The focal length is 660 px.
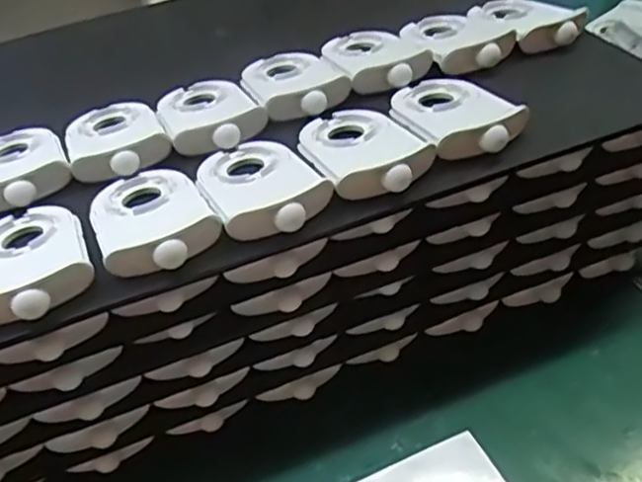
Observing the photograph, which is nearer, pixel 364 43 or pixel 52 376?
pixel 52 376

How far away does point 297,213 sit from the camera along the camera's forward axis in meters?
0.323

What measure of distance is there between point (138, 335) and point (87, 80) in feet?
0.876

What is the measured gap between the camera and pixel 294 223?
32.4 cm

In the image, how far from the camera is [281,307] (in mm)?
357

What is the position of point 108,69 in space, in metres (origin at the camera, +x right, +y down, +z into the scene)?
(-0.171, -0.137, 0.528)

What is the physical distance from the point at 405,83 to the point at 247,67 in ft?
0.377

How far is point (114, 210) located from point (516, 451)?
26.0cm

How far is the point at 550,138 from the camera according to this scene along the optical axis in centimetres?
37.3

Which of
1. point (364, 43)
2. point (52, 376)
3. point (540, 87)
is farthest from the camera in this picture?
point (364, 43)

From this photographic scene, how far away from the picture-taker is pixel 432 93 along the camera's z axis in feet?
1.349

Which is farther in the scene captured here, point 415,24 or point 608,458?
point 415,24

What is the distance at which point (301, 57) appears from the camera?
461mm

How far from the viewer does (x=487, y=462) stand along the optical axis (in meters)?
0.373

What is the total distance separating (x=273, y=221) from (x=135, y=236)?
7.0cm

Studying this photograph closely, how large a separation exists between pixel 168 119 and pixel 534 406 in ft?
0.938

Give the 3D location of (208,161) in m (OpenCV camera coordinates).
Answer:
(-0.064, -0.046, 0.379)

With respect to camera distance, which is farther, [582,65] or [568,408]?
[582,65]

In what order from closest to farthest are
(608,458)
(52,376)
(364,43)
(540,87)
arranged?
(52,376) → (608,458) → (540,87) → (364,43)

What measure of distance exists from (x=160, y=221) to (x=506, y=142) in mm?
189

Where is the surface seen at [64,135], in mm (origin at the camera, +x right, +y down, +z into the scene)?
(-163, -67, 419)

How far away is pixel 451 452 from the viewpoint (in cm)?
37.9

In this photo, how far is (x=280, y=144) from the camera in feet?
1.251
